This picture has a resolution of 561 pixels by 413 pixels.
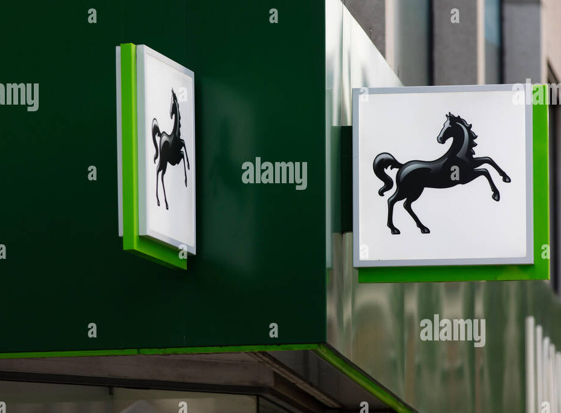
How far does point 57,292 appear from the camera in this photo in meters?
11.9

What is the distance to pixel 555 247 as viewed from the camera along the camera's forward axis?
26.0 m

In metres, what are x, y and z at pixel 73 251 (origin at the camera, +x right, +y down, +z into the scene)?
(-1.48, 0.32, 11.97)

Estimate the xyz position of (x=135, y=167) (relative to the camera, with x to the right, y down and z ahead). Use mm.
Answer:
(-938, -254, 10816)

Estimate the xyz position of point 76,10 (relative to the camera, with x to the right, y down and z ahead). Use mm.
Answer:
(-1489, -1429, 12225)

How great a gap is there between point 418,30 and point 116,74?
7519mm

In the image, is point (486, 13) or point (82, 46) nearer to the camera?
point (82, 46)

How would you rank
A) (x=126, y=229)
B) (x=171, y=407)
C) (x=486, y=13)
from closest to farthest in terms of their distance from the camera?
1. (x=126, y=229)
2. (x=171, y=407)
3. (x=486, y=13)

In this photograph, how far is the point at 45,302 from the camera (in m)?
11.9

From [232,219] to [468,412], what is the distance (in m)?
6.84

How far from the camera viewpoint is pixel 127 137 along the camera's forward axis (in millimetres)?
10855

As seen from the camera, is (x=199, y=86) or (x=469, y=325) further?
(x=469, y=325)

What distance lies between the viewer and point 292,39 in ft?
39.4

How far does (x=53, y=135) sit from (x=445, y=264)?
2979mm

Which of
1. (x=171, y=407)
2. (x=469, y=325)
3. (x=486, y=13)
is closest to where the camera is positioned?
(x=171, y=407)

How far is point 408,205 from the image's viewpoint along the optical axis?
12238 millimetres

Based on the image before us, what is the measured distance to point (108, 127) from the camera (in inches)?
474

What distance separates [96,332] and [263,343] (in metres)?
1.20

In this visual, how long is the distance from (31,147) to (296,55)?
2.03m

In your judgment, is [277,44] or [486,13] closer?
[277,44]

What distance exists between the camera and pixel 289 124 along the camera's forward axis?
39.0 ft

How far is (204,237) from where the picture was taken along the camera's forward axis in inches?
463

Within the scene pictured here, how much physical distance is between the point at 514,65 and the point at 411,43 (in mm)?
4684
